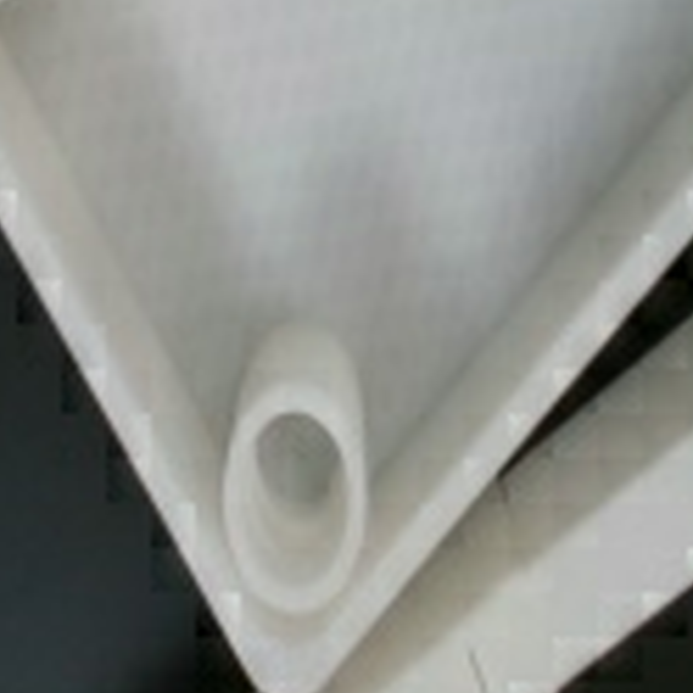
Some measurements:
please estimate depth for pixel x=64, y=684 246 millimeters
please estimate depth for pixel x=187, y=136 214 millimeters
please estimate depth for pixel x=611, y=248 202 millimeters
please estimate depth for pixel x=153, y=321 222 millimeters
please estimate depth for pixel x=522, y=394 200 millimeters
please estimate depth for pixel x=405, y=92 210 millimeters
